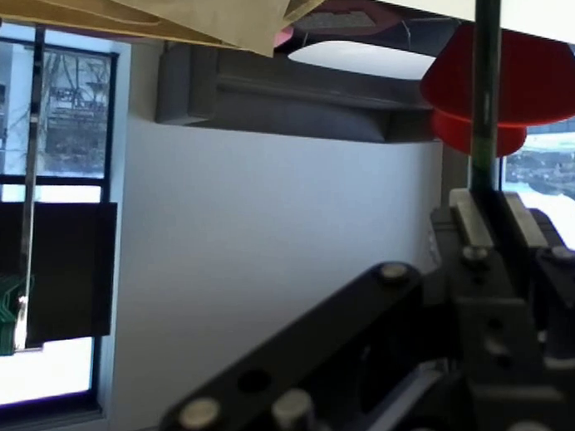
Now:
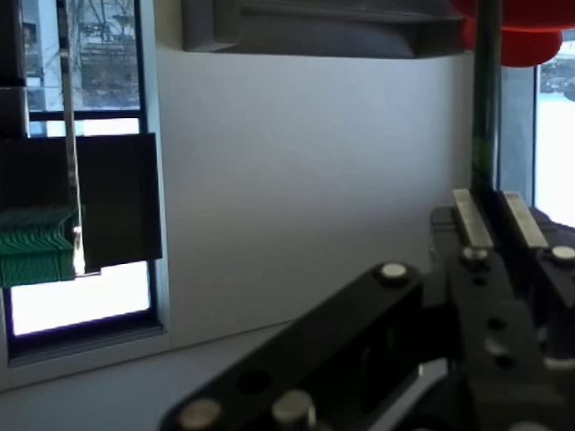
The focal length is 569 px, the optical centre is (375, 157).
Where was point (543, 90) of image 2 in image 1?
[509, 180]
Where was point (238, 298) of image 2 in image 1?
[186, 382]
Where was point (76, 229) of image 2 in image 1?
[22, 299]
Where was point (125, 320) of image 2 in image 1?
[60, 402]
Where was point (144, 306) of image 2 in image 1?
[84, 386]
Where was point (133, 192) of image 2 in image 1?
[87, 263]
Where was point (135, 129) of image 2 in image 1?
[96, 198]
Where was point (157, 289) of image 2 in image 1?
[100, 368]
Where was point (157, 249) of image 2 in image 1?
[105, 325]
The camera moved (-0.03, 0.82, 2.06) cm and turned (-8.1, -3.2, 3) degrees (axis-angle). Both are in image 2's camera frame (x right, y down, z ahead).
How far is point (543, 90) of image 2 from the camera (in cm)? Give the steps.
Same point in image 1: (509, 180)
Lens distortion: small
Corrected for the turn = (509, 180) rotated by (8.1, 3.2, -3) degrees = (543, 91)
Disparity in y = 91 − 90 = 1 px, too small to triangulate
Depth by eye ≈ 537.0 cm
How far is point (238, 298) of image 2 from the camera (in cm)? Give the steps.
Same point in image 1: (186, 382)
Lens distortion: small
Corrected for the turn = (186, 382) rotated by (8.1, 3.2, -3) degrees = (237, 299)
Disparity in x = 237 − 238 = -1 px, too small to triangulate
Depth by eye ≈ 442.4 cm
